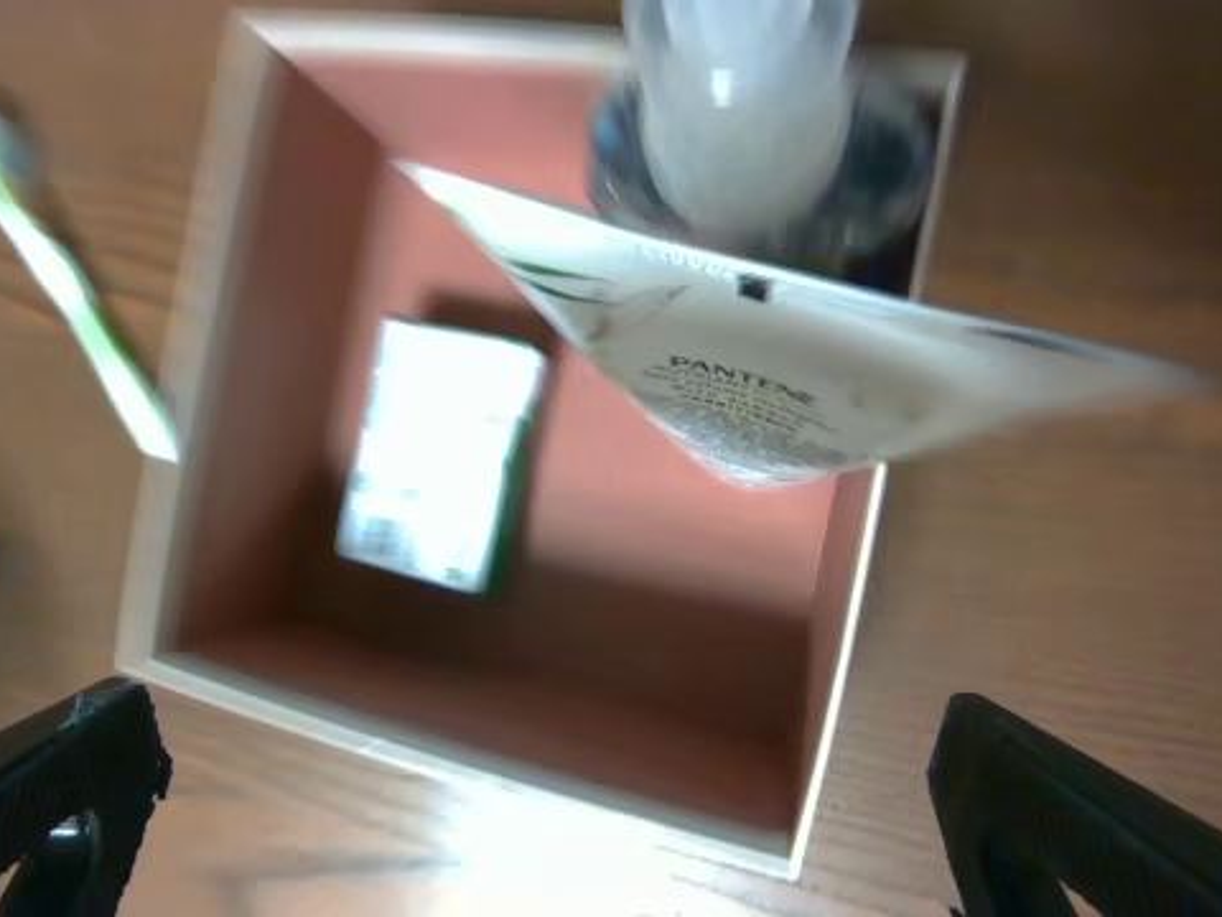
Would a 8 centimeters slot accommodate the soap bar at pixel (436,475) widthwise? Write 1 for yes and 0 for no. 1
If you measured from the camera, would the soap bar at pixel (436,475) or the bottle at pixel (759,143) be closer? bottle
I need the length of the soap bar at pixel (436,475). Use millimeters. 86
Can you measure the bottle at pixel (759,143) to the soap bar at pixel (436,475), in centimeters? 16.9
